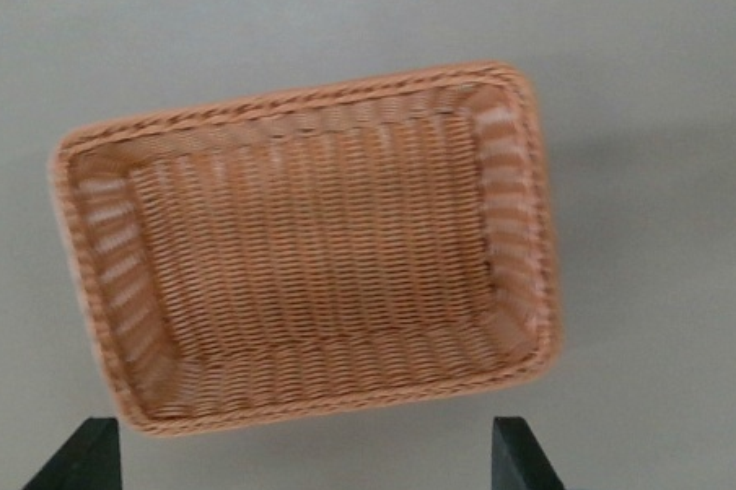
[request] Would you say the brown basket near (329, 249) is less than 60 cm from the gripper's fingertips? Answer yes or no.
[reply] Yes
